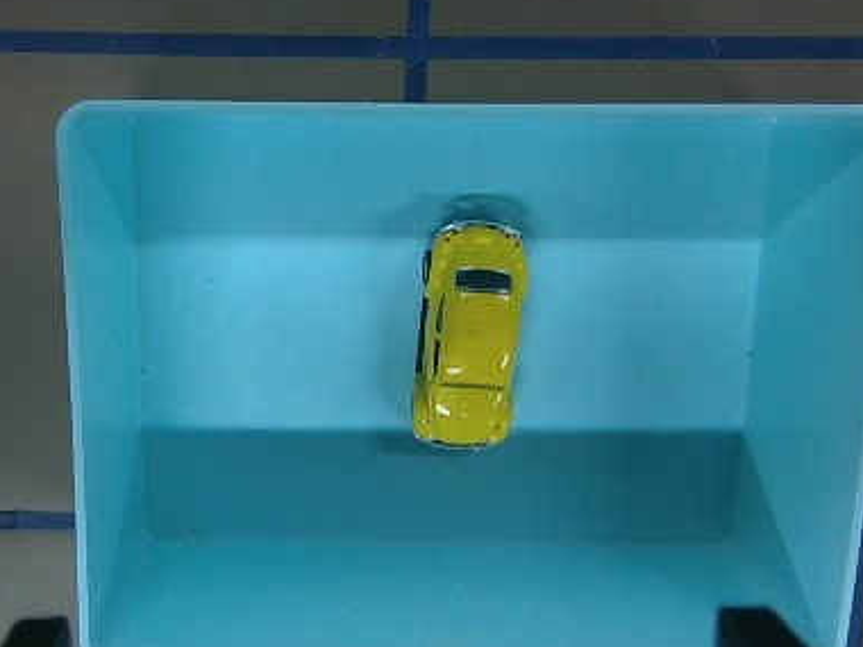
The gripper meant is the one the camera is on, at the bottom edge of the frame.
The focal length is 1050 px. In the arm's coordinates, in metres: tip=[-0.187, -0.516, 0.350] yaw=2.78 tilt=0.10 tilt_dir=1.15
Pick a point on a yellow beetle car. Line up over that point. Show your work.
Yellow beetle car: at (473, 269)
Spot straight below the gripper: (339, 241)
Gap right in the image ≈ 0.060 m
Gap up in the image ≈ -0.009 m
Image right, in the arm's axes = (cos(yaw), sin(yaw)) = (cos(2.78), sin(2.78)) = (-0.935, 0.354)
Image up, in the arm's axes = (-sin(yaw), cos(yaw)) = (-0.354, -0.935)
Move = gap right × image right + gap up × image up = 0.060 × (-0.935, 0.354) + (-0.009) × (-0.354, -0.935) = (-0.053, 0.030) m
Goal = tip + move = (-0.187, -0.516) + (-0.053, 0.030) = (-0.240, -0.486) m
Length of the move = √((-0.053)² + 0.030²) = 0.061 m
Already lined up (within 0.02 m)? 0.061 ≥ 0.02, so no
